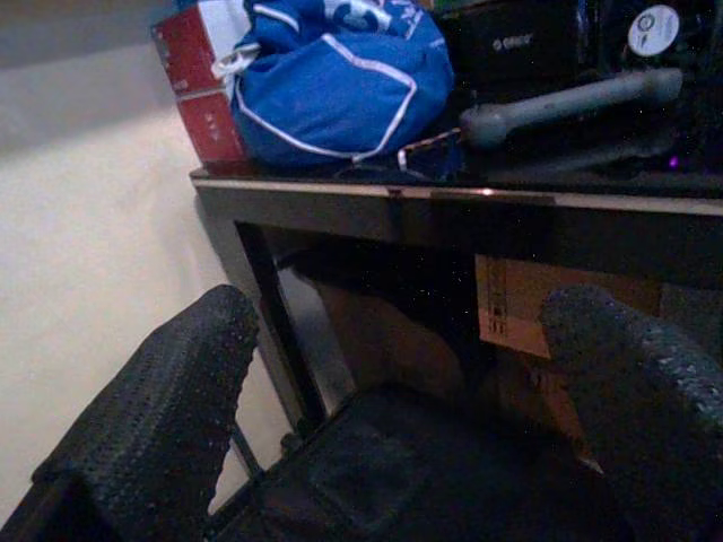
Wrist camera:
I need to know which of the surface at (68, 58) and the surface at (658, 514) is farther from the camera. surface at (68, 58)
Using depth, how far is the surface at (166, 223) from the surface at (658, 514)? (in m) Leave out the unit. 0.765
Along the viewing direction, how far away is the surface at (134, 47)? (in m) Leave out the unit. 0.670
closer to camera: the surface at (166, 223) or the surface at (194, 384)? surface at (194, 384)
